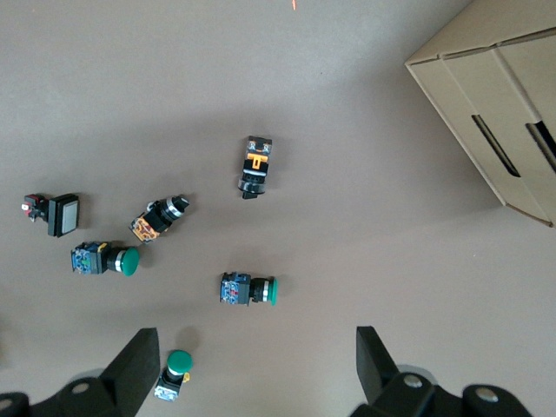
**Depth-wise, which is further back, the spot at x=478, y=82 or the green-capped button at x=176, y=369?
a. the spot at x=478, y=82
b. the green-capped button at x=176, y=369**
b

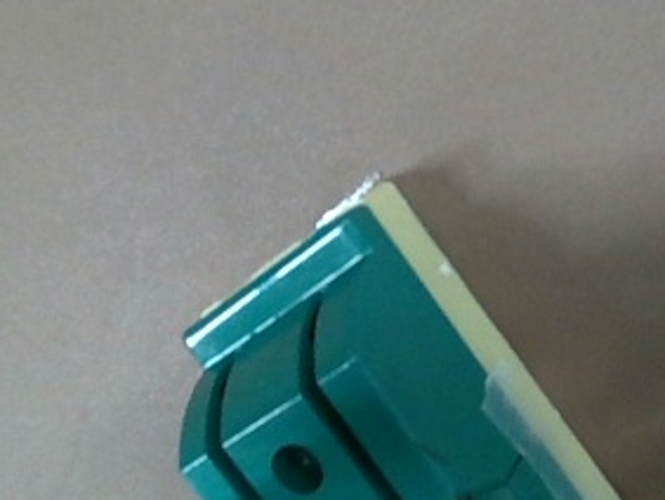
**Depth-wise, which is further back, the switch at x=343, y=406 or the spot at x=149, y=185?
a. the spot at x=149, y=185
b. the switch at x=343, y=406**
a

